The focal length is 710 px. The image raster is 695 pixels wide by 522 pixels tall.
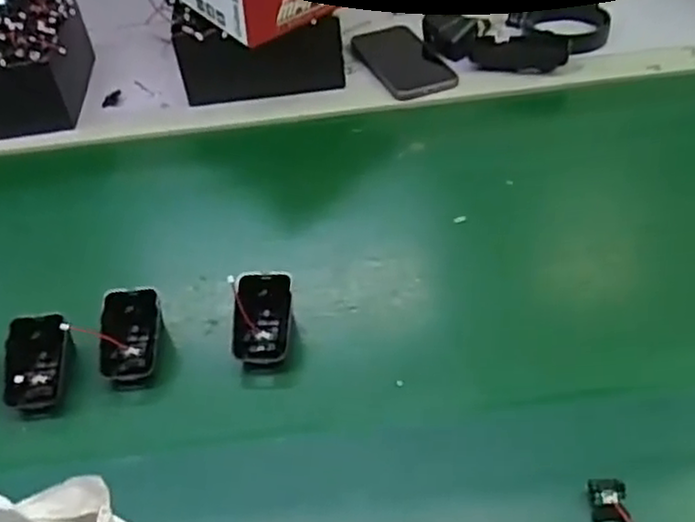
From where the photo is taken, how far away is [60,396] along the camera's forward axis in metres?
0.52

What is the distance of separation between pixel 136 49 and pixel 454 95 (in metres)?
0.42

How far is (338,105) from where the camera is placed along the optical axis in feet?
2.58

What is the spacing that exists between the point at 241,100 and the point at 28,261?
1.317 feet

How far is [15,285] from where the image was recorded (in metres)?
0.99

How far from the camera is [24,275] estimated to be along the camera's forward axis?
0.99 m

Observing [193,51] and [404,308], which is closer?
[404,308]

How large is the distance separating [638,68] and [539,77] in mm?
112

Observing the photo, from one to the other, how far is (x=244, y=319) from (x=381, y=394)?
0.12 meters

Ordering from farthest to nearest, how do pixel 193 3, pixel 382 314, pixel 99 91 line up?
1. pixel 99 91
2. pixel 193 3
3. pixel 382 314

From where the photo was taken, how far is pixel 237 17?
0.69 m

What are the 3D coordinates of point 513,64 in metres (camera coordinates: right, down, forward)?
(0.188, -0.223, 0.808)

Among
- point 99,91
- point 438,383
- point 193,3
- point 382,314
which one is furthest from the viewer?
point 99,91

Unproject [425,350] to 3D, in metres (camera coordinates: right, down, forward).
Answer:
(0.058, 0.066, 0.525)

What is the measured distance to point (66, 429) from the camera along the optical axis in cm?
51.7

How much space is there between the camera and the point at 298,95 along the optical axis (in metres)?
0.81

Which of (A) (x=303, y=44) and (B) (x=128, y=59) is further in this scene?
(B) (x=128, y=59)

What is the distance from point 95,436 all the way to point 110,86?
0.49 metres

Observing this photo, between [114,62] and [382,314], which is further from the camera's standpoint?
[114,62]

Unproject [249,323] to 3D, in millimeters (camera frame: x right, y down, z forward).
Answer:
(-74, 47, 536)

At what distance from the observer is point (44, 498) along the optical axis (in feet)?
1.09

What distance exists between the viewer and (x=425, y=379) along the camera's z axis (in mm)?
509

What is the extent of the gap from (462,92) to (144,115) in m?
0.36
